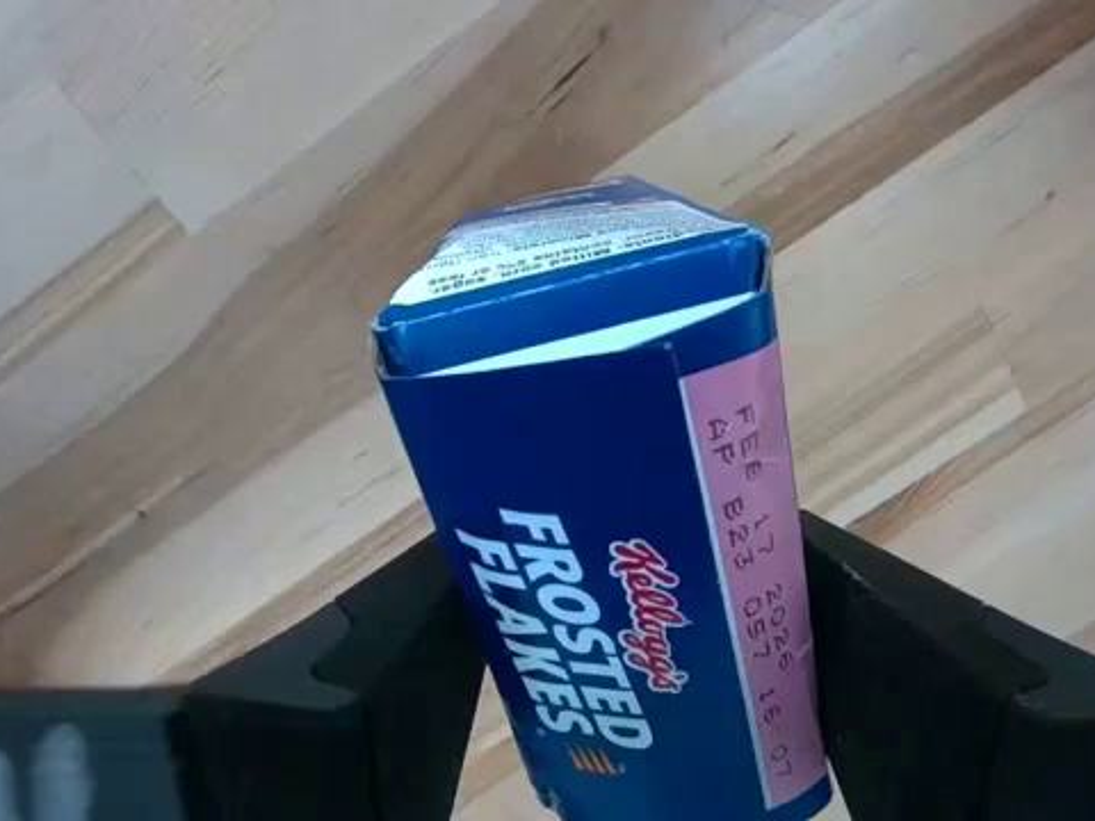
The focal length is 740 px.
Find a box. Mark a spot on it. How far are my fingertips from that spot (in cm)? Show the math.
Where the fingertips would meet: pixel (646, 546), depth ≈ 11.0 cm
Box: pixel (576, 334), depth ≈ 6.8 cm
Ahead = object depth - fingertip depth = 6.8 - 11.0 = -4.2 cm
Right of the fingertips ≈ -1.0 cm
Down from the fingertips ≈ -2.7 cm
Straight-line distance = √(ahead² + right² + down²) = √((-4.2)² + (-1.0)² + (-2.7)²) = 5.1 cm
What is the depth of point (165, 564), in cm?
21.0
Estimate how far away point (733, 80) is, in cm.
17.9
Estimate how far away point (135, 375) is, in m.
0.189
